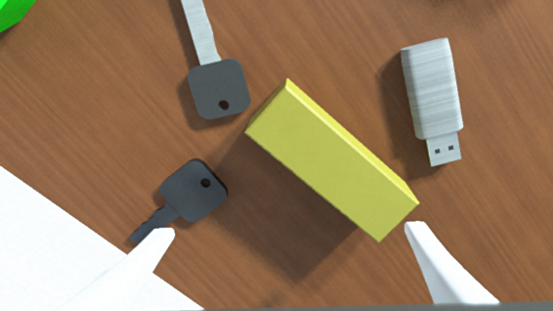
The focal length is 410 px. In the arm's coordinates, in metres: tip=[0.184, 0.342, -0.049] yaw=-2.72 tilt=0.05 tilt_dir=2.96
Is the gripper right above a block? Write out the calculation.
Block: pixel (331, 160)
Spot straight below the gripper: (290, 193)
Offset right in the picture ≈ 0.016 m
Offset up in the picture ≈ 0.020 m
Picture right, in the arm's axes = (cos(yaw), sin(yaw)) = (cos(-2.72), sin(-2.72)) = (-0.912, -0.409)
Picture up, in the arm's axes = (-sin(yaw), cos(yaw)) = (0.409, -0.912)
Move = offset right × picture right + offset up × picture up = 0.016 × (-0.912, -0.409) + 0.020 × (0.409, -0.912) = (-0.006, -0.025) m
Goal = tip + move = (0.184, 0.342) + (-0.006, -0.025) = (0.178, 0.317) m
Distance to move = √((-0.006)² + (-0.025)²) = 0.026 m
Lined up (within 0.02 m)? 0.026 ≥ 0.02, so no
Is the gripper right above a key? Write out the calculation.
Key: pixel (185, 198)
Spot straight below the gripper: (290, 193)
Offset right in the picture ≈ -0.041 m
Offset up in the picture ≈ 0.001 m
Picture right, in the arm's axes = (cos(yaw), sin(yaw)) = (cos(-2.72), sin(-2.72)) = (-0.912, -0.409)
Picture up, in the arm's axes = (-sin(yaw), cos(yaw)) = (0.409, -0.912)
Move = offset right × picture right + offset up × picture up = -0.041 × (-0.912, -0.409) + 0.001 × (0.409, -0.912) = (0.038, 0.016) m
Goal = tip + move = (0.184, 0.342) + (0.038, 0.016) = (0.222, 0.358) m
Distance to move = √(0.038² + 0.016²) = 0.041 m
Lined up (within 0.02 m)? 0.041 ≥ 0.02, so no
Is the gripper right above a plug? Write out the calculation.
Plug: pixel (434, 99)
Spot straight below the gripper: (290, 193)
Offset right in the picture ≈ 0.054 m
Offset up in the picture ≈ 0.037 m
Picture right, in the arm's axes = (cos(yaw), sin(yaw)) = (cos(-2.72), sin(-2.72)) = (-0.912, -0.409)
Picture up, in the arm's axes = (-sin(yaw), cos(yaw)) = (0.409, -0.912)
Move = offset right × picture right + offset up × picture up = 0.054 × (-0.912, -0.409) + 0.037 × (0.409, -0.912) = (-0.034, -0.056) m
Goal = tip + move = (0.184, 0.342) + (-0.034, -0.056) = (0.150, 0.286) m
Distance to move = √((-0.034)² + (-0.056)²) = 0.066 m
Lined up (within 0.02 m)? 0.066 ≥ 0.02, so no
